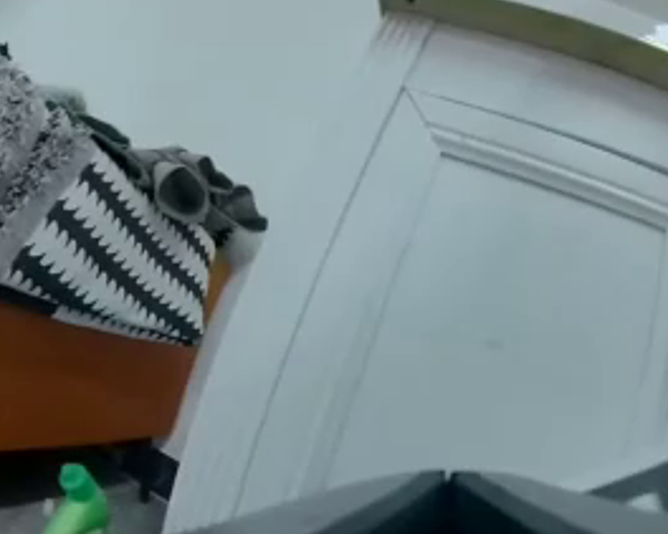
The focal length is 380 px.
Query: Has the point at <380, 471> got more than 100 millimetres of space between it and the camera? (Y/N)
Result: Y.
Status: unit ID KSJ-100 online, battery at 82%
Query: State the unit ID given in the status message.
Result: KSJ-100
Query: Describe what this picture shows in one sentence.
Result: A tilted indoor view shows a white panelled door or cabinet front beside an orange-brown piece of furniture with patterned fabric piled on it, and a green bottle below.
Query: Could you estimate how far the cabinet doors @ <504, 320> is from the camera? Tell me briefly.
Result: It's roughly 235 millimetres from the lens.
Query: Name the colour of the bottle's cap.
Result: Green
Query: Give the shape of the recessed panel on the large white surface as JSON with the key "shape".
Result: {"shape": "rectangular"}
